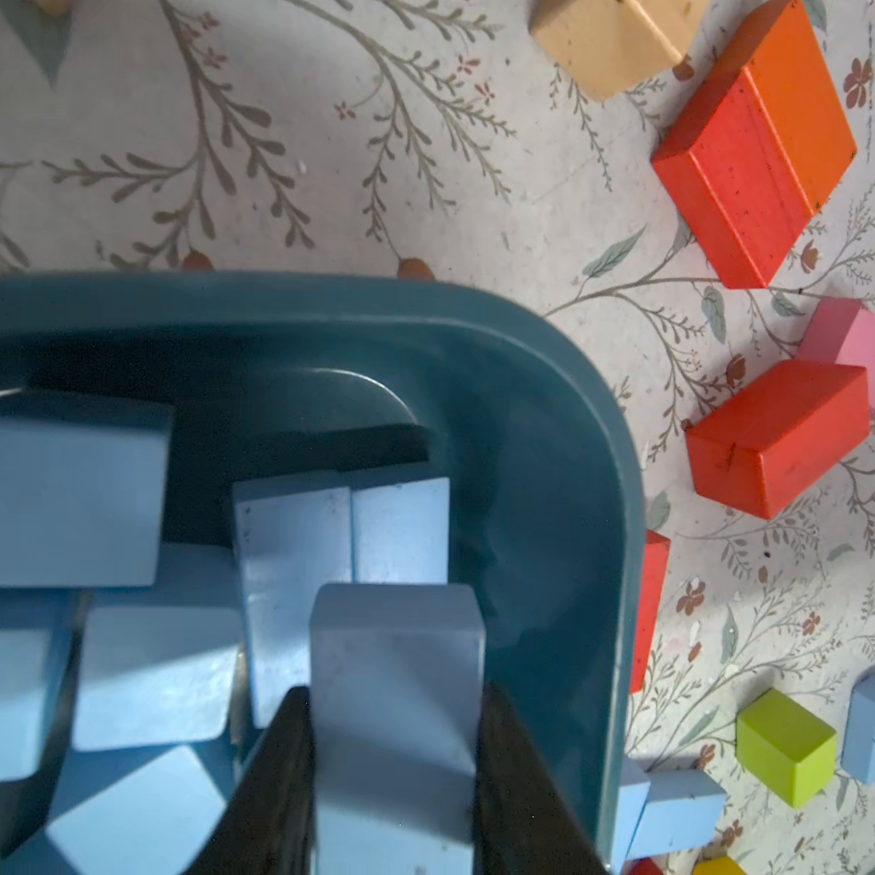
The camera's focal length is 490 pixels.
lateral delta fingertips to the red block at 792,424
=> 134 millimetres to the right
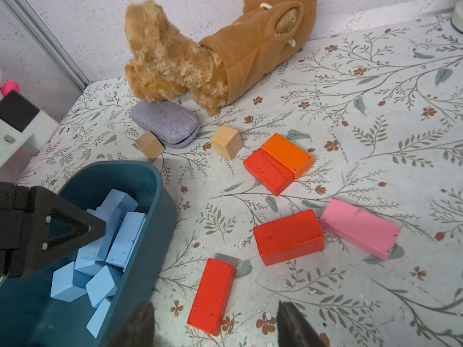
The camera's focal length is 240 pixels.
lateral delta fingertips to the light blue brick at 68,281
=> 173 millimetres to the left
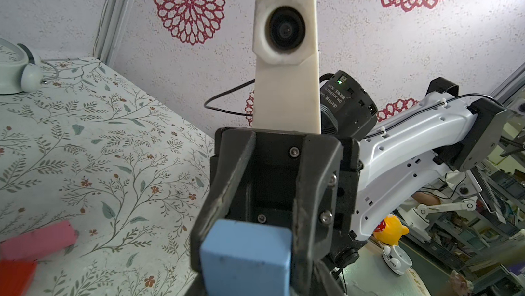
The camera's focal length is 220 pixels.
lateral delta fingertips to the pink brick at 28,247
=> 272 millimetres to the left
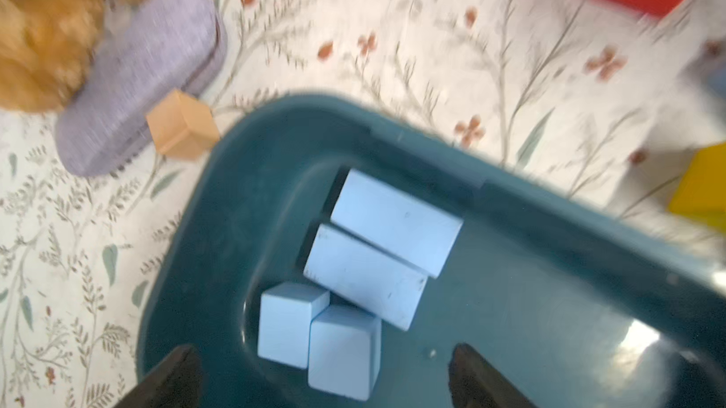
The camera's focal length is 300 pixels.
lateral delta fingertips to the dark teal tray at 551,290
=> 99 millimetres to the right
